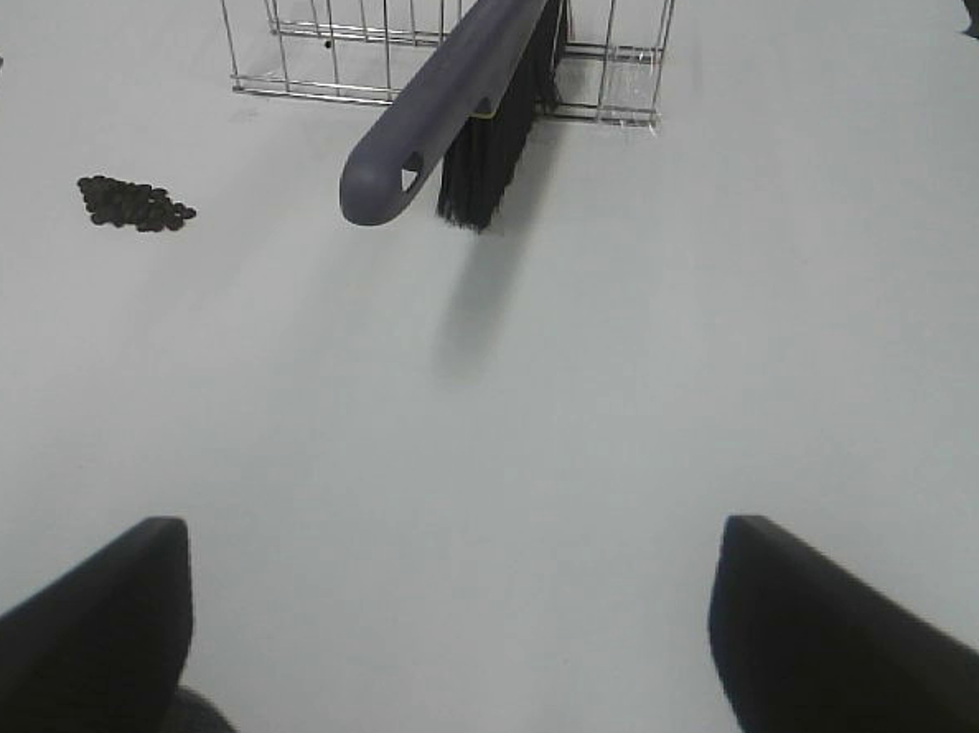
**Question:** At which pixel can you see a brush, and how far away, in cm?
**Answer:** 460,102, 39.8 cm

